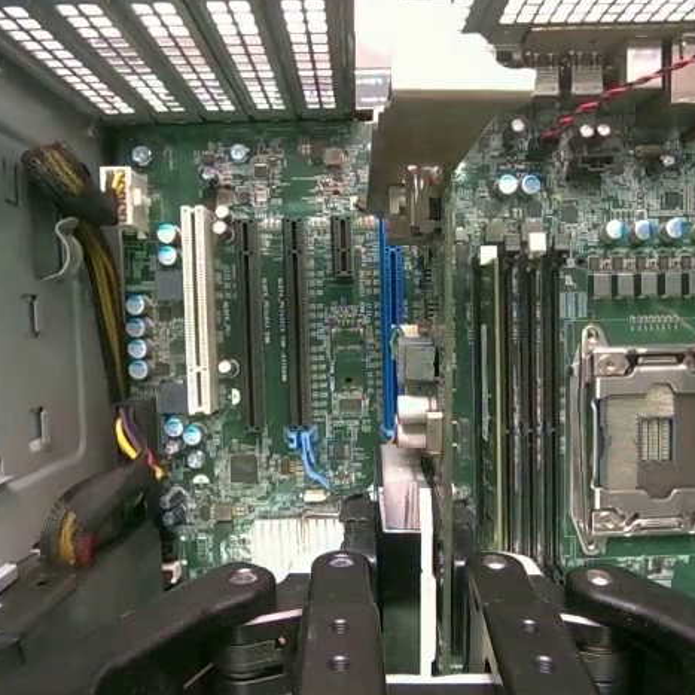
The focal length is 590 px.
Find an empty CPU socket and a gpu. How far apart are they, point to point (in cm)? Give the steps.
Empty CPU socket: pixel (657, 429), depth ~ 25.8 cm
Gpu: pixel (404, 539), depth ~ 12.5 cm
Offset across the image ~ 11.9 cm
Depth offset = 25.8 - 12.5 = 13.3 cm
Distance = sqrt(offset across the image**2 + depth offset**2) = sqrt(11.9**2 + 13.3**2) = 17.8 cm
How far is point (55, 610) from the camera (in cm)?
16.1
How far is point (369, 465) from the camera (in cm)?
25.7
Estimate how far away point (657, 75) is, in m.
0.20
